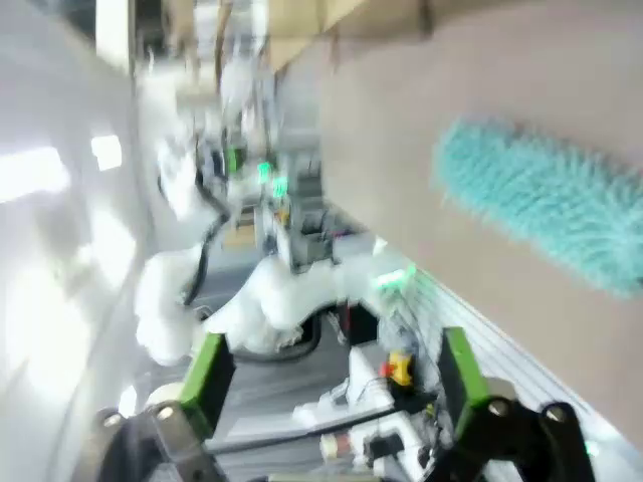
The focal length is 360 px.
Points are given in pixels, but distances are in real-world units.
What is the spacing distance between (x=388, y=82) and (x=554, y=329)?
1.605 ft

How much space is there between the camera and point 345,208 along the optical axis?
0.958 meters

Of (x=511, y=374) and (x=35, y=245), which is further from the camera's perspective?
(x=35, y=245)

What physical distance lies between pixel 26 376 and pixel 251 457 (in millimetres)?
2313

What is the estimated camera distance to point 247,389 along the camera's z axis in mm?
4087

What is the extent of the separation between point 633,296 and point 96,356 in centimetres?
371.2

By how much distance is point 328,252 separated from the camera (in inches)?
109.27

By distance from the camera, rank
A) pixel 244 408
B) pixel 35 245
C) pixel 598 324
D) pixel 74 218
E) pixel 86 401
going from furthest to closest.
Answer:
pixel 244 408 > pixel 74 218 > pixel 86 401 > pixel 35 245 > pixel 598 324

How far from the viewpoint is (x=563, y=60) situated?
0.257 meters

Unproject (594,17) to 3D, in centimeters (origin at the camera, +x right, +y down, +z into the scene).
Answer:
(23.8, -20.2, 20.3)

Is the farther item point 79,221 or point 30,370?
point 79,221

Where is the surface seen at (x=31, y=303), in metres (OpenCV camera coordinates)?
(-2.079, 0.395, 1.988)

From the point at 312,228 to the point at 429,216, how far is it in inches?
80.06

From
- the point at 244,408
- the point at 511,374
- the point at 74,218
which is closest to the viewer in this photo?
the point at 511,374

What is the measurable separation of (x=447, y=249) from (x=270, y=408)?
3.884m

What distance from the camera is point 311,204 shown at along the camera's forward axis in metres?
2.630

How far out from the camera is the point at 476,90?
0.392 metres

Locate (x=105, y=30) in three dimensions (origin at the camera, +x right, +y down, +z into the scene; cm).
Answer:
(-373.4, -377.3, 467.0)

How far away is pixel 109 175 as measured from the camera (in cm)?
416.5

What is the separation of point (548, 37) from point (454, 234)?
0.311 m

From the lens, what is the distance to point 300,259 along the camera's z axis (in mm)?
2750

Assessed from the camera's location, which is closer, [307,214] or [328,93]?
[328,93]

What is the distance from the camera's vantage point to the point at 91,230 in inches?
133.82
